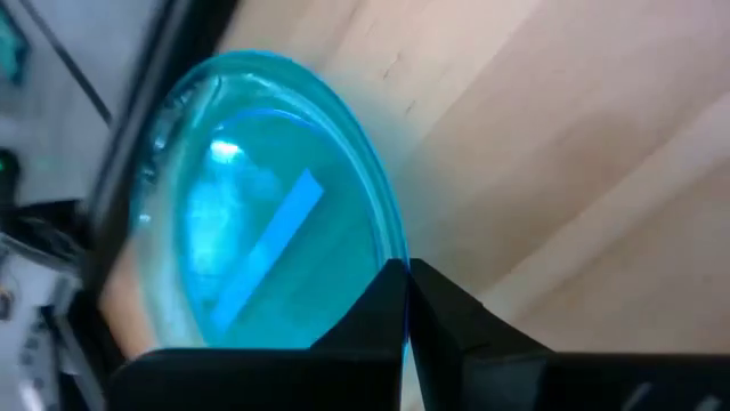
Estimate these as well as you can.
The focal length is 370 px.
**the small teal plate located at column 268, row 247 or point column 104, row 361 nearer to camera
Answer in a sentence.**
Of the small teal plate located at column 268, row 247 and point column 104, row 361, the shallower in depth is the small teal plate located at column 268, row 247.

**Quick check: how far is the small teal plate located at column 268, row 247 from point column 104, row 361 (cm)? Reply in plain English.**
Straight-line distance, the small teal plate located at column 268, row 247 to point column 104, row 361: 16.0 cm.

**Can you tell me which is farther away, point column 175, row 209 or point column 429, row 185? Answer in a sentence.**
Comparing point column 429, row 185 and point column 175, row 209, the more distant object is point column 175, row 209.

**Estimate depth: point column 659, row 27. [cm] Answer in a sentence.**
The distance between the lens and point column 659, row 27 is 8.6 cm.

**how much farther is point column 148, row 305 compared to point column 339, row 183
[cm] Answer in a sentence.**
How much farther point column 148, row 305 is than point column 339, row 183 from the camera: 7.4 cm.

**What's the depth to point column 400, row 62 (cm)? Answer in a sentence.**
The camera sees point column 400, row 62 at a depth of 11.9 cm.

**Report the point-to-point distance between point column 339, row 183 and point column 148, row 305. [cm] Answer in a sentence.**
Measured in 3D, the distance from point column 339, row 183 to point column 148, row 305 is 15.1 cm.

